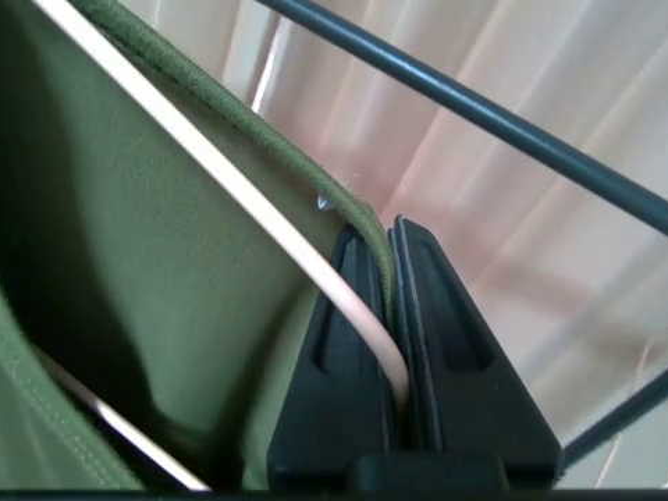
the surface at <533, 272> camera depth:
23.9 inches
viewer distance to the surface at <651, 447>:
26.6 inches
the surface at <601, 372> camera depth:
25.3 inches
